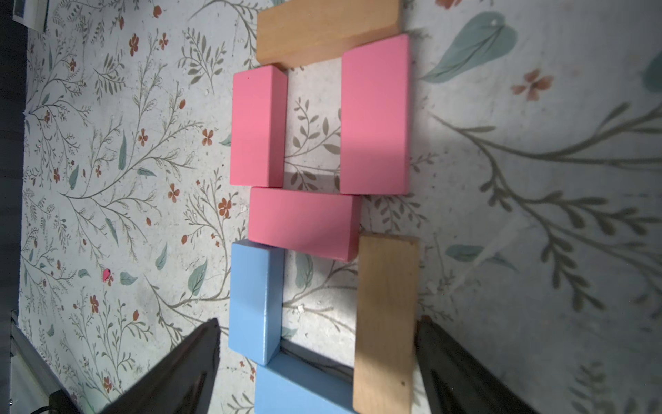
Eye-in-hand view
For a two-finger grasp, how wide is the blue block at (258, 260), in centimeters?
3.1 cm

What distance separates the blue block at (258, 260) from the plain tan wooden brick at (387, 295)?
A) 9.9 cm B) 19.8 cm C) 14.0 cm D) 6.9 cm
D)

What's the biggest dimension of the blue block at (258, 260)?
A) 13.4 cm B) 29.0 cm C) 6.2 cm
C)

